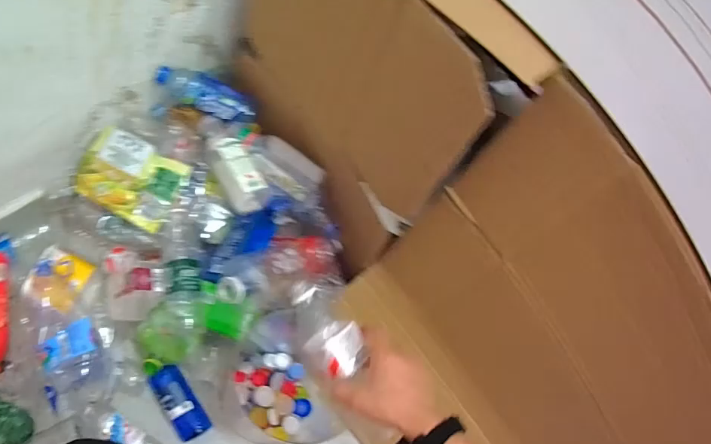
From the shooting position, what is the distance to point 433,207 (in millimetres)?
703

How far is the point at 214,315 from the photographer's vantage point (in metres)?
0.711

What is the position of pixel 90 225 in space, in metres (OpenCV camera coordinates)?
(-0.480, -0.008, 0.748)

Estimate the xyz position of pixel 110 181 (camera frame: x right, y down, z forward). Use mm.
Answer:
(-423, -84, 728)

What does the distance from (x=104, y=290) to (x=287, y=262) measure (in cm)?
35.5

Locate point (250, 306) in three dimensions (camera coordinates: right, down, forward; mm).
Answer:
(-173, 137, 738)

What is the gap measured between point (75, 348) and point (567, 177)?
0.734 meters

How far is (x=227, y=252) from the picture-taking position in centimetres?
76.9

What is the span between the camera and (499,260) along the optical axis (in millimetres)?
647

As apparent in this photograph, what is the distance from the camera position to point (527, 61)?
18.02 inches

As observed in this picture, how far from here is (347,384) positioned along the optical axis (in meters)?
0.500

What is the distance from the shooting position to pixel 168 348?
75.7 cm

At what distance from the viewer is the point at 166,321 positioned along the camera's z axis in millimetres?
742

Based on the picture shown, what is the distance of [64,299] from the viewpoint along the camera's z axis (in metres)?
0.668

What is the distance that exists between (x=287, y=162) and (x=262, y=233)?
0.456 feet

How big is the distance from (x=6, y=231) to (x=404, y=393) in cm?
84.4
